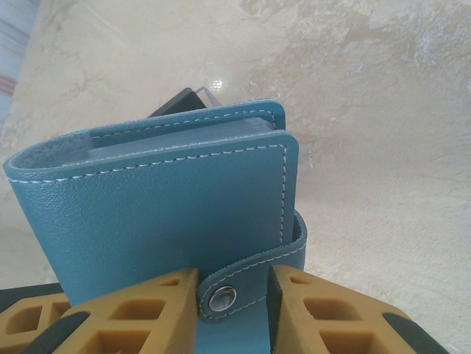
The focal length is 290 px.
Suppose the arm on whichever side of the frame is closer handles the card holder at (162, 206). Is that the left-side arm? Yes.
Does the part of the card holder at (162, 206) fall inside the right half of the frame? No.
